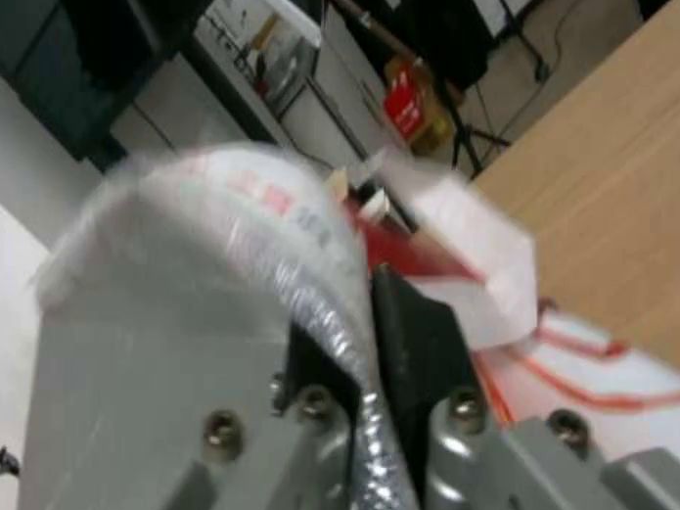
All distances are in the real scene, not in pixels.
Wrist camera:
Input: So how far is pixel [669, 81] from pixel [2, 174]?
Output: 0.93 m.
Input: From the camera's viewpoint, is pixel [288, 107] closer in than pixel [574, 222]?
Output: No.
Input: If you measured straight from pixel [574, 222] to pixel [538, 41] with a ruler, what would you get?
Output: 2.15 m.
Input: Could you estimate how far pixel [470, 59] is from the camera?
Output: 2.62 m.
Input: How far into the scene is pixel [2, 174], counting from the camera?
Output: 0.75 m.
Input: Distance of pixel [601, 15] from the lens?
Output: 2.10 m.
